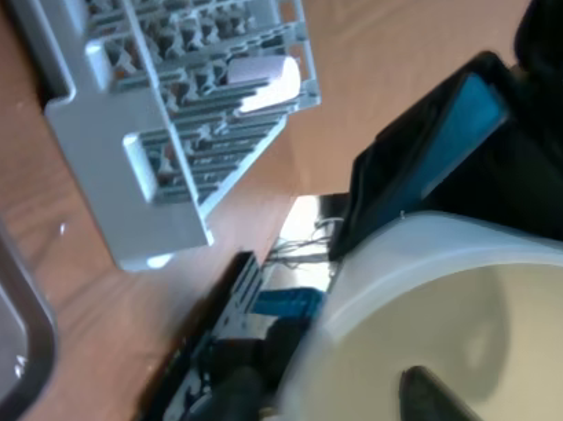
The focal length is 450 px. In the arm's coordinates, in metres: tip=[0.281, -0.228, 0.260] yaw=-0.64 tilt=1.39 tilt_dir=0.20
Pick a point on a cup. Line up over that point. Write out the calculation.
Cup: pixel (515, 343)
Going straight down, the gripper lands: left of the picture
Gap right in the picture ≈ 0.046 m
Gap up in the picture ≈ 0.015 m
Picture right, in the arm's axes = (cos(yaw), sin(yaw)) = (cos(-0.64), sin(-0.64)) = (0.802, -0.597)
Picture up, in the arm's axes = (-sin(yaw), cos(yaw)) = (0.597, 0.802)
Move = gap right × picture right + gap up × picture up = 0.046 × (0.802, -0.597) + 0.015 × (0.597, 0.802) = (0.046, -0.015) m
New position = tip + move = (0.281, -0.228) + (0.046, -0.015) = (0.327, -0.243) m
Length of the move = √(0.046² + (-0.015)²) = 0.048 m
Lined up before the move (within 0.02 m)? 0.048 ≥ 0.02, so no
